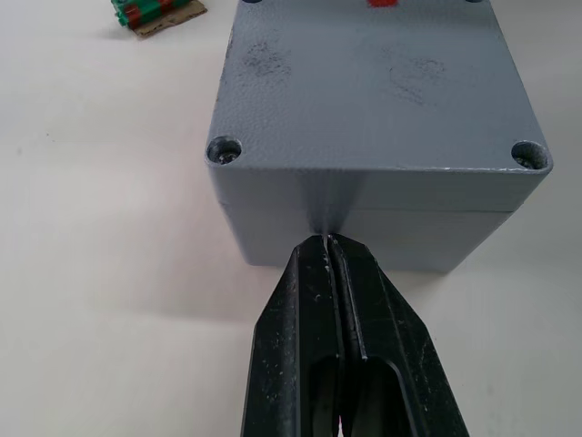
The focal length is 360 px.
Input: Range to the box located at column 364, row 218?
A. 1.4 inches
B. 3.5 inches
C. 5.4 inches
D. 2.2 inches
Output: B. 3.5 inches
Input: Range to point column 197, row 421?
A. 4.0 inches
B. 7.8 inches
Output: A. 4.0 inches
Input: Range to point column 389, row 90?
A. 6.8 inches
B. 3.3 inches
Output: B. 3.3 inches
Input: Range to point column 62, row 421?
A. 4.0 inches
B. 8.4 inches
C. 5.8 inches
Output: A. 4.0 inches
Input: Range to point column 385, row 228?
A. 2.4 inches
B. 3.6 inches
Output: B. 3.6 inches
Input: Range to point column 313, row 174?
A. 6.0 inches
B. 2.9 inches
C. 25.1 inches
D. 12.2 inches
Output: B. 2.9 inches
Input: Tell me how far into the scene point column 471, row 147 sits, measured from the camera.
A. 1.9 inches
B. 2.9 inches
Output: B. 2.9 inches
